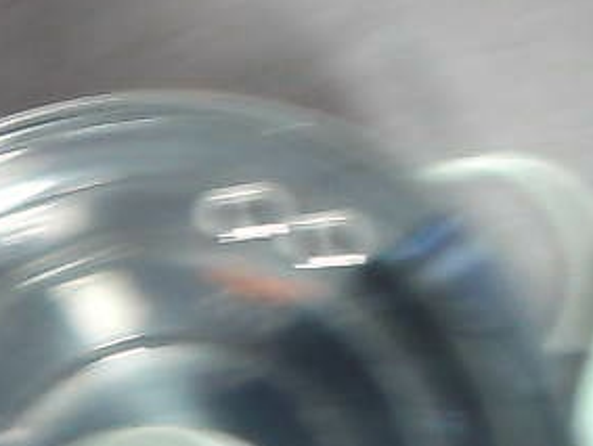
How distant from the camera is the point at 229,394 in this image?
35.5 cm

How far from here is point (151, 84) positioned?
1.362 feet

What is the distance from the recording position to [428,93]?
0.427 m

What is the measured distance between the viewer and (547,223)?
42.2 cm

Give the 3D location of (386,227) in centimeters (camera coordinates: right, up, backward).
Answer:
(2.4, -0.1, -25.6)

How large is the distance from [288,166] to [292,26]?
0.190 m

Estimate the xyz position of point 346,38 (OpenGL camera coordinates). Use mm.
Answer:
(22, 80, -428)

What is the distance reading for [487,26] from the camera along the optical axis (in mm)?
436

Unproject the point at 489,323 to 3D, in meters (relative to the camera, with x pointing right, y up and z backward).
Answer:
(0.055, -0.029, -0.269)

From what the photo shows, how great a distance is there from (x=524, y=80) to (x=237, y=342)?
18.3 centimetres

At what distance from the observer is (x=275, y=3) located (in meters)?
0.428

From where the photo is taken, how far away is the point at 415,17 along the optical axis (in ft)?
1.421

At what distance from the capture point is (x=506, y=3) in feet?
1.440

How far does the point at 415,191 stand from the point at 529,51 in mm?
202

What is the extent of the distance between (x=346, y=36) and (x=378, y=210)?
0.191 m

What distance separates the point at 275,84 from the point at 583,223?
14.9 centimetres

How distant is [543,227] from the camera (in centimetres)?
42.1

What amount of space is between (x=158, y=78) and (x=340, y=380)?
0.155 metres
